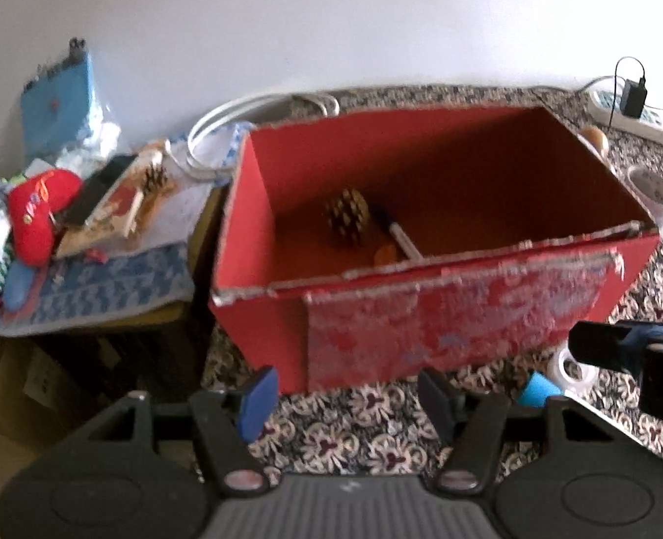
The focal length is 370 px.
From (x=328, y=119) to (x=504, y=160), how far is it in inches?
7.18

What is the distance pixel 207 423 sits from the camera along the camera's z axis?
8.0 cm

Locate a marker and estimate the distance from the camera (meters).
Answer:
[398, 238], 0.343 meters

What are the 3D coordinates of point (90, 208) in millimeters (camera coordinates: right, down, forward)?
(-365, -95, 457)

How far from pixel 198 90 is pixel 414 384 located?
2.136ft

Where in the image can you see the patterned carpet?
[341, 429]

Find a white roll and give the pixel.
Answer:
(572, 368)

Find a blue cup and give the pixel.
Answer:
(541, 390)

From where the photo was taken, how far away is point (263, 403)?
114 mm

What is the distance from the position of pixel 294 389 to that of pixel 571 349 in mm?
199

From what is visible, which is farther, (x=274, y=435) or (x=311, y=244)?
(x=311, y=244)

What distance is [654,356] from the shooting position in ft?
0.21

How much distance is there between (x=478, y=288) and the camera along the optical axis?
7.09 inches

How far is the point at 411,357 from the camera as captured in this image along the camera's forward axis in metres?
0.24

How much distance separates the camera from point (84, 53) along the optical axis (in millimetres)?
497

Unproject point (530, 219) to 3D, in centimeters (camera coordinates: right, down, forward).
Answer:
(21.1, -5.5, 34.6)

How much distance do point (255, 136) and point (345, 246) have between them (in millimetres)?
136

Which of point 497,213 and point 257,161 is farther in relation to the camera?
point 497,213

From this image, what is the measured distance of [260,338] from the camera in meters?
0.21

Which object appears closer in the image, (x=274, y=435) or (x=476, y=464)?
(x=476, y=464)

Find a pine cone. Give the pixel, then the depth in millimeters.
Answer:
(346, 217), 328 millimeters

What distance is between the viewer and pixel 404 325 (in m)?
0.20
